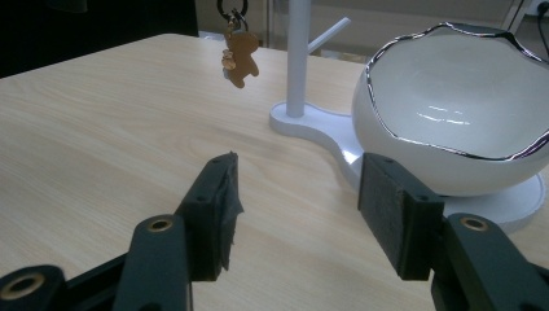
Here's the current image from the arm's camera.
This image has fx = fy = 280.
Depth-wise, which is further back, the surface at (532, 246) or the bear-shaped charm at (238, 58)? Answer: bear-shaped charm at (238, 58)
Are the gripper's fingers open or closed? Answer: The gripper's fingers are open, with a gap between them.
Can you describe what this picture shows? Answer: Two dark gripper fingers reach over a light wood-grain table that holds a white stand with a small brown charm hanging from it and a white bowl with a wavy silver rim.
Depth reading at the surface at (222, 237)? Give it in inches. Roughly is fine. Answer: 3
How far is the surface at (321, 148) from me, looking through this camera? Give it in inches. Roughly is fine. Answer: 11
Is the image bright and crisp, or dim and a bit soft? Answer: Somewhat dim and a bit soft
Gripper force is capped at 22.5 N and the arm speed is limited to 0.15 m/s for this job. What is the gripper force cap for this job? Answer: The gripper force is capped at 22.5 N.
